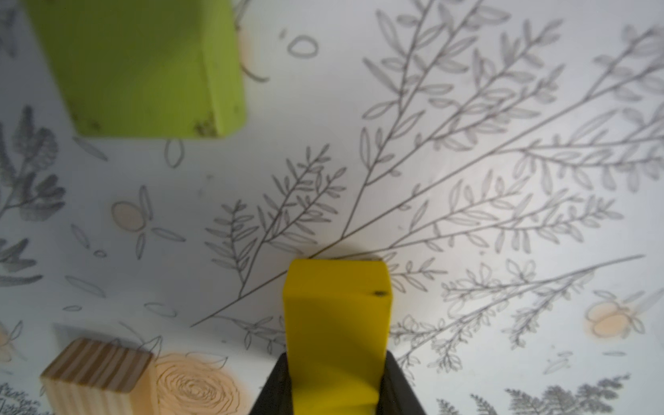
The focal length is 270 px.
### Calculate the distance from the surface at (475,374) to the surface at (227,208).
101 mm

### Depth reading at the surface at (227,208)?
73 mm

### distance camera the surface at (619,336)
85 mm

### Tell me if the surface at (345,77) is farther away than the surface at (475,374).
no

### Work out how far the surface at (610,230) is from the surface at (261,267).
95 mm

